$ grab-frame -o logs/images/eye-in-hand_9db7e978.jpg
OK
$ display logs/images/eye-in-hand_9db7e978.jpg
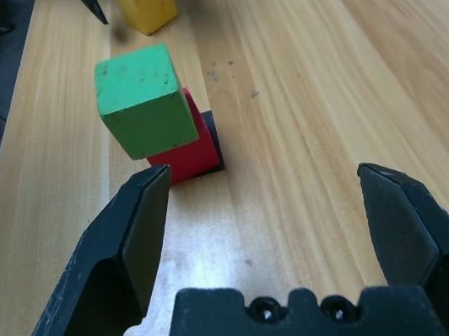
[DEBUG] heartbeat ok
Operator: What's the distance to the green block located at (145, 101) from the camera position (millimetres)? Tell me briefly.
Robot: That's 160 mm.
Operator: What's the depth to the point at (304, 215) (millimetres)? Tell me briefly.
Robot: Its depth is about 195 mm.
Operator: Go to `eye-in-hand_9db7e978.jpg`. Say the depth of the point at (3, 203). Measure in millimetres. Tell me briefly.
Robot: The camera is 235 mm from the point at (3, 203).
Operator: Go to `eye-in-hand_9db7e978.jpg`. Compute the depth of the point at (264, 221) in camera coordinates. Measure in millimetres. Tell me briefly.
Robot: Roughly 197 mm from the viewpoint.
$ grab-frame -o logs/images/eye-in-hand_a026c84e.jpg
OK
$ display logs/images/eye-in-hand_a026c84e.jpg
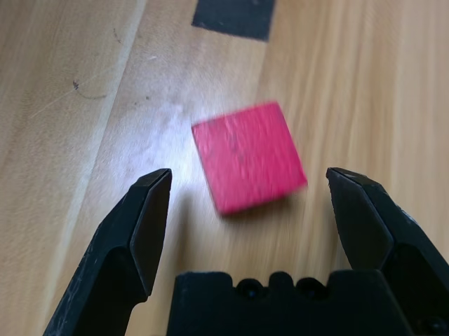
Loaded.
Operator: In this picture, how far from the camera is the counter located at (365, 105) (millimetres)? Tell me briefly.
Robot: It's roughly 157 mm from the lens.
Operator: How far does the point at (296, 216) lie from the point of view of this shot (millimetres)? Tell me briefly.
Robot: Estimated at 142 mm.
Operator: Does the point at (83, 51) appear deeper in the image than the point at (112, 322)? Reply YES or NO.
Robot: YES.
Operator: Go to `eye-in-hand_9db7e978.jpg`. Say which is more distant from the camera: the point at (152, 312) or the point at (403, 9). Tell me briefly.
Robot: Probably the point at (403, 9).
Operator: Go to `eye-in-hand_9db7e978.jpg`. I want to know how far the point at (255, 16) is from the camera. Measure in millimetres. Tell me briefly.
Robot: I'd estimate 308 mm.
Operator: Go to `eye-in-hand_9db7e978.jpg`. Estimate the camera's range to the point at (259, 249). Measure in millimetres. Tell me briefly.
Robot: About 189 mm.
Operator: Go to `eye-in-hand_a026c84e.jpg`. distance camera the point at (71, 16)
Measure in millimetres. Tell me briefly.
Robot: Looks like 167 mm.
